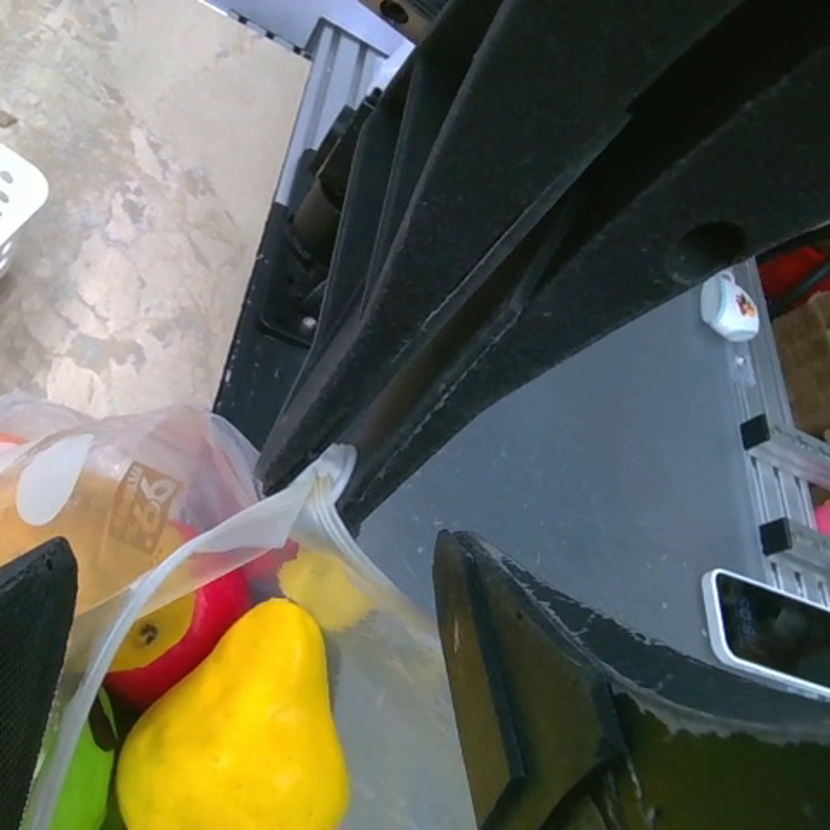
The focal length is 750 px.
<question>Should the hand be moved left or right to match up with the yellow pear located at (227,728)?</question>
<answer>left</answer>
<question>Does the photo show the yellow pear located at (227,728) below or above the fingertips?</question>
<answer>below</answer>
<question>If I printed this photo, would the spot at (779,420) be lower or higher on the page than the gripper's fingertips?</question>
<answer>higher</answer>
